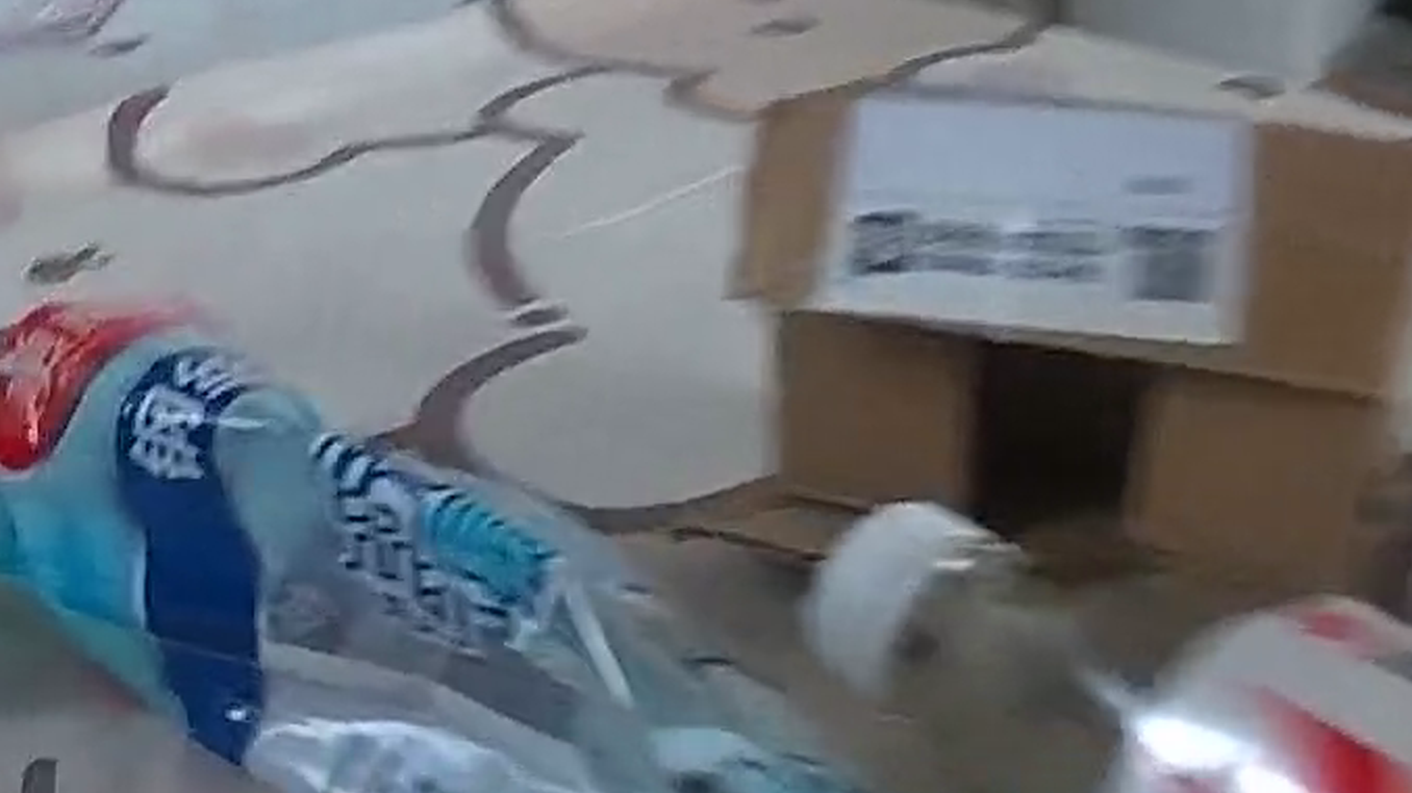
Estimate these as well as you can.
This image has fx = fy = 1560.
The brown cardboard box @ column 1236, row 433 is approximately 12.0 cm in width.
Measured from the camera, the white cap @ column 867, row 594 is 24.1 cm away.
